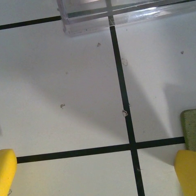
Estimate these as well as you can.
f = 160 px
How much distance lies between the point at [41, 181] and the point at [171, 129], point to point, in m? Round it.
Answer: 0.09 m.
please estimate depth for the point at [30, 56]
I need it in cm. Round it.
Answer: 12 cm.
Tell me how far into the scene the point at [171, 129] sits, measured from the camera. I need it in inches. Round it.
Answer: 4 in.
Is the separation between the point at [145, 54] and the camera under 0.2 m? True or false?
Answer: True.
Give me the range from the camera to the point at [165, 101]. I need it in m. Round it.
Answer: 0.11 m.
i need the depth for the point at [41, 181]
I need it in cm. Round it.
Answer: 10 cm.
